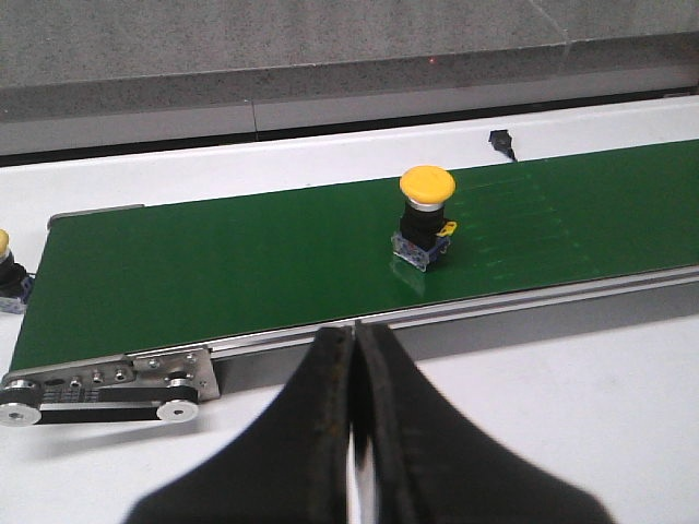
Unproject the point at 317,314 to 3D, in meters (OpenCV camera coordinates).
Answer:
(-0.023, 0.055, 0.380)

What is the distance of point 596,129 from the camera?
0.663 m

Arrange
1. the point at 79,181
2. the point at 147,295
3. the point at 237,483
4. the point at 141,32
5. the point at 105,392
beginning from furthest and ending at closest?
the point at 141,32 > the point at 79,181 > the point at 147,295 > the point at 105,392 > the point at 237,483

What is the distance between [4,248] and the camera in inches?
16.90

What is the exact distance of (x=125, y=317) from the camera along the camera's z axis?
1.246 feet

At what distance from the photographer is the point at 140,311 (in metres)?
0.383

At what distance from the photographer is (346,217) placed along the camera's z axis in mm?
450

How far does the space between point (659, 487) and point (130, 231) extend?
1.415 ft

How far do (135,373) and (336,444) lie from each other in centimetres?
33.4

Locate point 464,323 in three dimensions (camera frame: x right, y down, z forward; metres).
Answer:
(0.098, 0.074, 0.460)

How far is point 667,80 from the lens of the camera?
70.2cm

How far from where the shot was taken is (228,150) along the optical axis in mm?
634

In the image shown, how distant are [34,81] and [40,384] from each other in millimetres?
352

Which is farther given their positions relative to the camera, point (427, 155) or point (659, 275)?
point (427, 155)

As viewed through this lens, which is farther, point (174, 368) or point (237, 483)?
point (174, 368)

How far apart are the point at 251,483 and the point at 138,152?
2.077ft

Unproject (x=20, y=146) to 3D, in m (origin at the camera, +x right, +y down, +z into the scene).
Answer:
(-0.371, -0.102, 0.607)

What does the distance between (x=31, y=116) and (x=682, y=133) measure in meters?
0.750

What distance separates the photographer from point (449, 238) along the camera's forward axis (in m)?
0.432

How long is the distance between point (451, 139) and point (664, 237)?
280 mm

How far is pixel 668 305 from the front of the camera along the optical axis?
472 mm

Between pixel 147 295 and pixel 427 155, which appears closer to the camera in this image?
pixel 147 295

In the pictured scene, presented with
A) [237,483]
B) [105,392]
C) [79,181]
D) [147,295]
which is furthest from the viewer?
[79,181]
